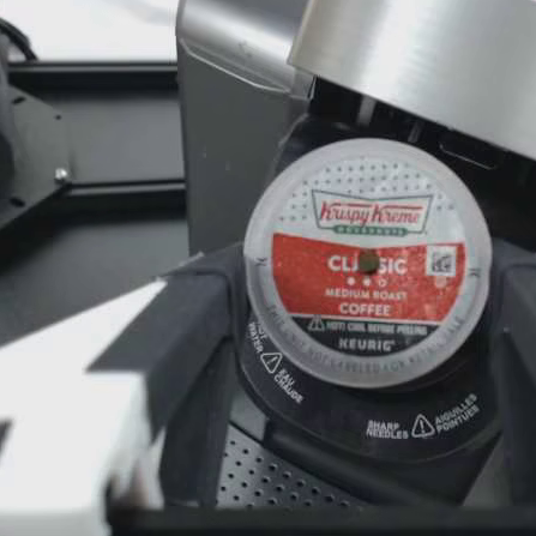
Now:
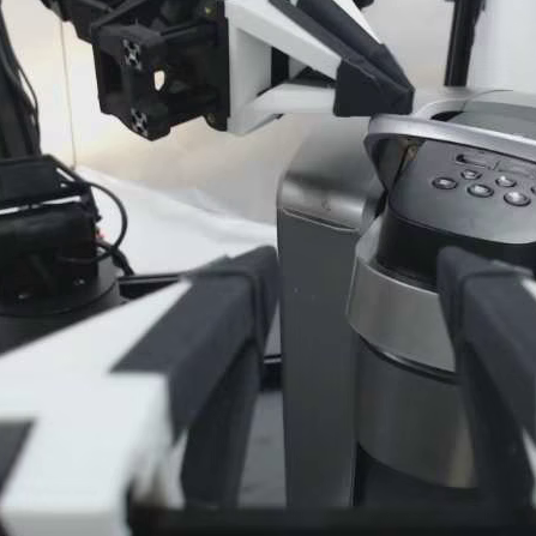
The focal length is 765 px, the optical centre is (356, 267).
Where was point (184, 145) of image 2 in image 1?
out of view
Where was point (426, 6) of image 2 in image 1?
out of view
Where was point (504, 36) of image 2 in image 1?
out of view
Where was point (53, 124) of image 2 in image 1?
out of view
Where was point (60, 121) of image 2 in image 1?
out of view
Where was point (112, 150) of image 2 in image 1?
out of view
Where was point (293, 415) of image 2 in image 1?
hidden
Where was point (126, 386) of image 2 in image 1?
on the gripper
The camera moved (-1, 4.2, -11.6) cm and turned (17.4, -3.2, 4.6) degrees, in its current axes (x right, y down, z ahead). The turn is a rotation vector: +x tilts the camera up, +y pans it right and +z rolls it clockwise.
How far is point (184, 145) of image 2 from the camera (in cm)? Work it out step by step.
In image 1: out of view, so can't triangulate
Estimated depth ≈ 98.2 cm
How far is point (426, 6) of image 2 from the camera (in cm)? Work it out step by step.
In image 1: out of view, so can't triangulate
Estimated depth ≈ 81.7 cm
